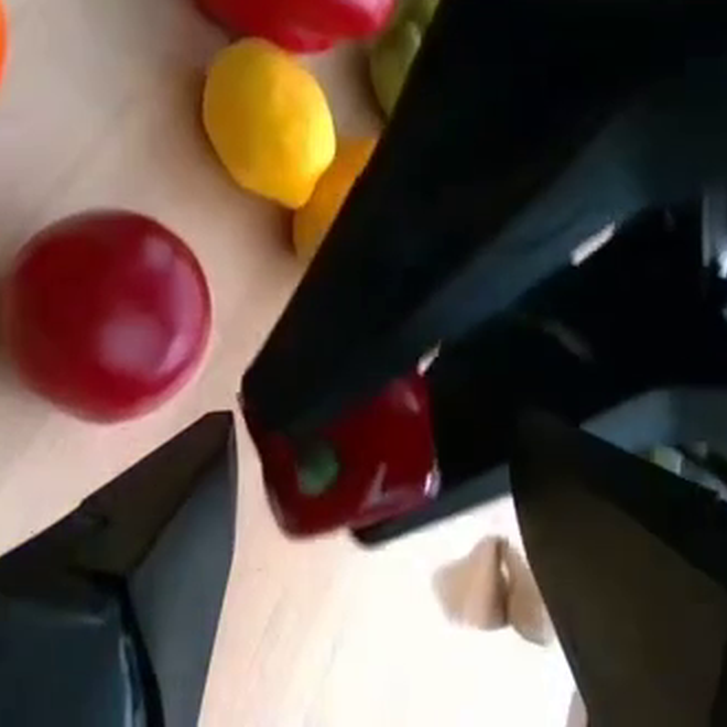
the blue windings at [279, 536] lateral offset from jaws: not in the image
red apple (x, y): [104, 313]
